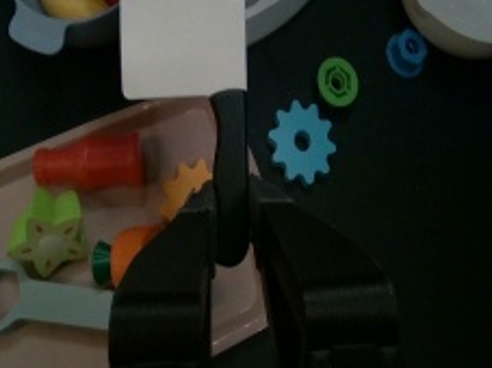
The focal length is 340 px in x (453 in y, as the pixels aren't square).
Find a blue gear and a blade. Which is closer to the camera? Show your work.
Blue gear: at (300, 139), depth ≈ 29.2 cm
Blade: at (183, 9), depth ≈ 11.8 cm
Compare the depths: 11.8 < 29.2
Closer to the camera: blade
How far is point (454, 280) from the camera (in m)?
0.265
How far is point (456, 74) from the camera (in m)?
0.318
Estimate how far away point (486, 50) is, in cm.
28.3
